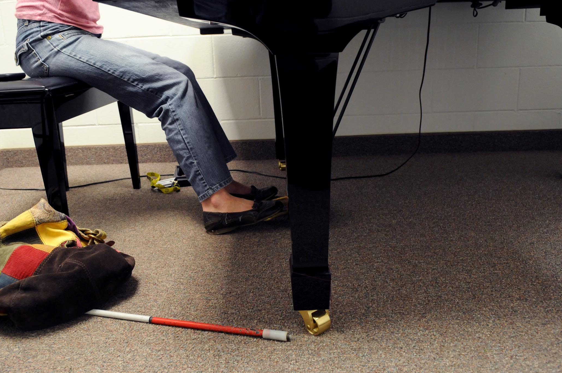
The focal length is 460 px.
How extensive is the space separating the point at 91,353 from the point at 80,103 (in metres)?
0.73

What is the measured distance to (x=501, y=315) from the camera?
2.83 ft

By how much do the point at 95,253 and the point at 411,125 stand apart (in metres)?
1.53

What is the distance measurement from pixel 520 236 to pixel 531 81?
1126mm

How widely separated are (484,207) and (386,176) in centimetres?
43

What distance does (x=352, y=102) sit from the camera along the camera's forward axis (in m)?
2.05

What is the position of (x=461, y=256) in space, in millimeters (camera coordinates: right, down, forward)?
(420, 163, 1099)

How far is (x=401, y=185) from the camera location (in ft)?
5.40

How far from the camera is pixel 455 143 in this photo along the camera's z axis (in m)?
2.08

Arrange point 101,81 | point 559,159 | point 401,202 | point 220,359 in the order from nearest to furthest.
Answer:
point 220,359
point 101,81
point 401,202
point 559,159

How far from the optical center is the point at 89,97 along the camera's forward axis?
4.34 ft

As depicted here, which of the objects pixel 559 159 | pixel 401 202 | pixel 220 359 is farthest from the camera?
pixel 559 159

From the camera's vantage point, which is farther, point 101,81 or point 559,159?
point 559,159

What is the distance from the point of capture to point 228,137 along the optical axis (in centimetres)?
209

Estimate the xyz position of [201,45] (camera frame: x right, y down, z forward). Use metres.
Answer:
(-0.34, -0.61, 1.97)

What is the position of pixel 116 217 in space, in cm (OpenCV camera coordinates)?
(-52, 10, 146)

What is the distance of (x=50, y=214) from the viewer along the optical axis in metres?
1.03

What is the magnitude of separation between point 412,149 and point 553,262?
3.53 ft

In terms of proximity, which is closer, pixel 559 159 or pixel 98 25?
pixel 98 25

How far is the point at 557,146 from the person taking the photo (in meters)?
2.08

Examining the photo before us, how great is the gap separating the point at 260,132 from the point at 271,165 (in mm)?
178

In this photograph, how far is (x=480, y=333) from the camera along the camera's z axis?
0.81 m

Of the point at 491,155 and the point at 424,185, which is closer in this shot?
the point at 424,185
